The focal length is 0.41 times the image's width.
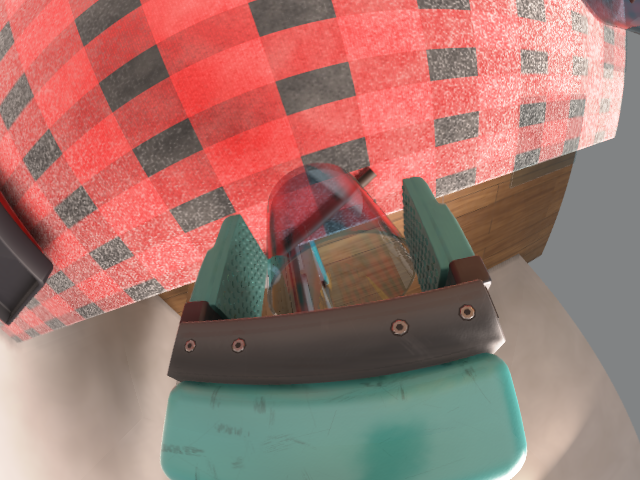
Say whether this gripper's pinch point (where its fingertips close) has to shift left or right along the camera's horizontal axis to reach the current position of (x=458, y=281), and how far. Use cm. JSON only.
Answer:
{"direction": "right", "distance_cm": 3.7}

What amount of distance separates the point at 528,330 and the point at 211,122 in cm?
215.7

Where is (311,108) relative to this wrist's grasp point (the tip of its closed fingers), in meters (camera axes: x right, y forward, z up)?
(-0.012, 0.109, 0.124)

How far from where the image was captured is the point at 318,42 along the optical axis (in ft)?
0.648

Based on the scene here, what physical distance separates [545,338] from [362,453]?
216.6 cm

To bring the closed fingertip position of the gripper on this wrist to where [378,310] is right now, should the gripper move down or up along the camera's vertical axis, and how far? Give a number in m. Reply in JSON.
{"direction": "down", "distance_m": 0.026}

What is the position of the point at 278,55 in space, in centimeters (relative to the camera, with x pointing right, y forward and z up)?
(-3.9, 19.9, 17.1)

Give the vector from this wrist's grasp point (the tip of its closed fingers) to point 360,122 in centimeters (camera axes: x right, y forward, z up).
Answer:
(4.0, 12.8, 11.8)

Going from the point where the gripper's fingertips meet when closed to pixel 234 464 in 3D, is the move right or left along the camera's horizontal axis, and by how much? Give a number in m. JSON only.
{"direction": "left", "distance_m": 0.023}

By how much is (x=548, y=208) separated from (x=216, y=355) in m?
2.511

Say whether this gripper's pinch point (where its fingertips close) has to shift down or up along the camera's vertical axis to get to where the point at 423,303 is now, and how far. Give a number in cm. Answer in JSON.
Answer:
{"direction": "down", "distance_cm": 2.4}

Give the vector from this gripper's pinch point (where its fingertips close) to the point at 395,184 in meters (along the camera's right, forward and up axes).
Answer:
(0.093, 0.188, 0.063)

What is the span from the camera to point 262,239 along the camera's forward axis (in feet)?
1.083

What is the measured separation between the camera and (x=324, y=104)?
0.240m

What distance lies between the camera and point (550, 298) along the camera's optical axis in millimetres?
1488

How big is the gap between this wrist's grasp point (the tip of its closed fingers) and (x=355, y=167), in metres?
0.183

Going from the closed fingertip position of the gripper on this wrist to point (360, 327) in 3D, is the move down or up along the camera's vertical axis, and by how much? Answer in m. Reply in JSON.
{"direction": "down", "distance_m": 0.030}

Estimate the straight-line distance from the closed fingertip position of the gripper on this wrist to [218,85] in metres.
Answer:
0.185

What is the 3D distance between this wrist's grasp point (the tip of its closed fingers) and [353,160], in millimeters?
179

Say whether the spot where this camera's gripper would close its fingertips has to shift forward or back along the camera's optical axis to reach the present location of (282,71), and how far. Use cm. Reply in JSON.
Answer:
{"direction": "forward", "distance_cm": 7.9}
